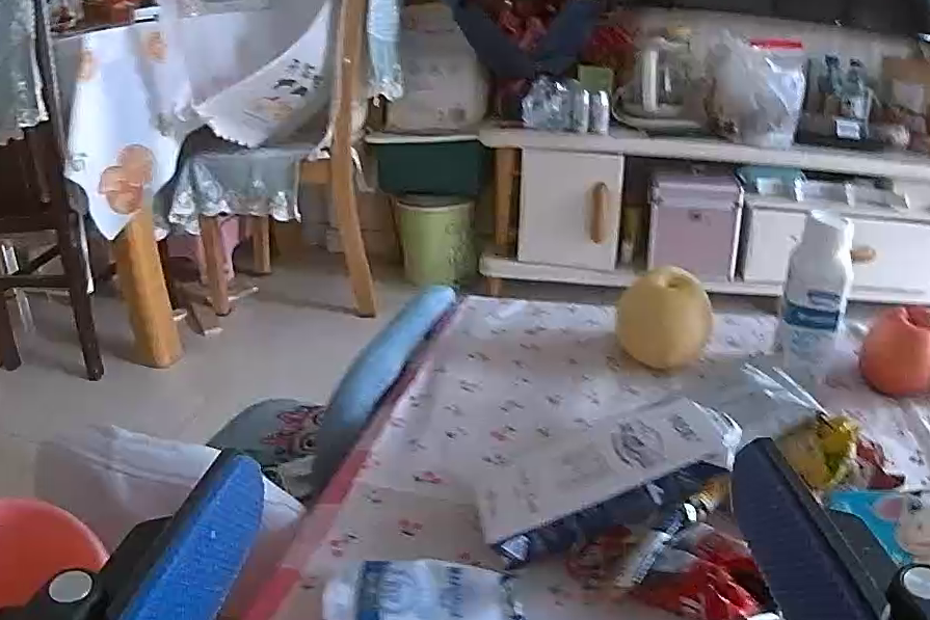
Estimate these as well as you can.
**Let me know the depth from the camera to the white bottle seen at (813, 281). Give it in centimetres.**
44.2

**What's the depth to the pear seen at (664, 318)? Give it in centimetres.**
48.1

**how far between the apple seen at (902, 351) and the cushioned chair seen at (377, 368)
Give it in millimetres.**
415

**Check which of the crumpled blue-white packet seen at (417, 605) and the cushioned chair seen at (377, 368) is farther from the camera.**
cushioned chair

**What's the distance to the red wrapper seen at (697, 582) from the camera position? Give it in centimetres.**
27.6

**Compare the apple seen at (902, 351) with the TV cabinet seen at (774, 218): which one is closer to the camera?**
apple

